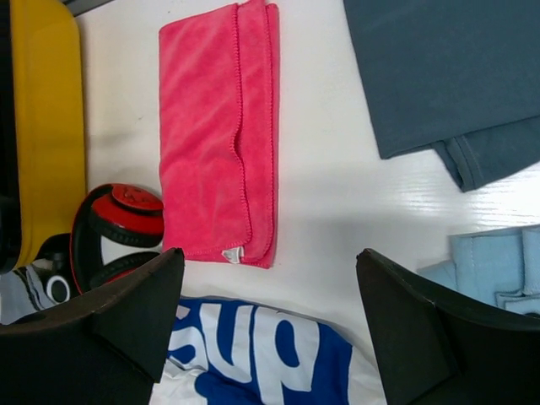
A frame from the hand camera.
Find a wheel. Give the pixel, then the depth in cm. Not visible
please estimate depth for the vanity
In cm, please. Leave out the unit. Not in frame
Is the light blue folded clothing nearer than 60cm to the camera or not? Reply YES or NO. YES
